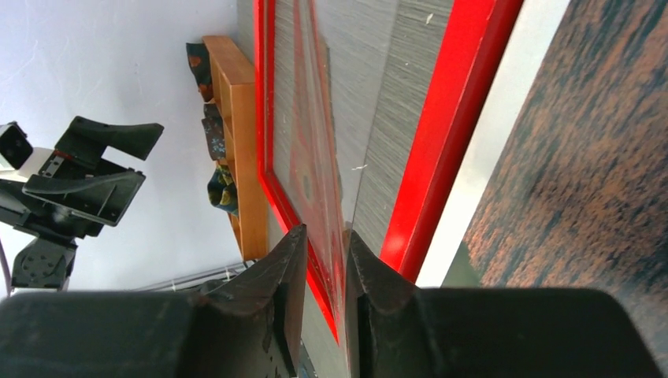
the depth at the spot at (369, 278)?
(A) 9 cm (B) 17 cm
(A)
Say the depth of the spot at (21, 260).
(A) 87 cm (B) 46 cm (C) 163 cm
(B)
Is the spot at (205, 154) further away from the camera than the spot at (246, 130)?
(A) No (B) Yes
(B)
What's the distance from my viewpoint to the spot at (386, 198)?
(A) 14 cm (B) 24 cm
(B)
Please verify whether the lens is less than 40 cm from the spot at (403, 82).
(A) Yes (B) No
(A)
The spot at (335, 160) — depth?
(A) 17 cm (B) 6 cm (C) 10 cm (D) 31 cm
(D)
Find the distance between the spot at (386, 198) and the spot at (369, 278).
(A) 16 cm (B) 2 cm (C) 8 cm (D) 4 cm
(A)
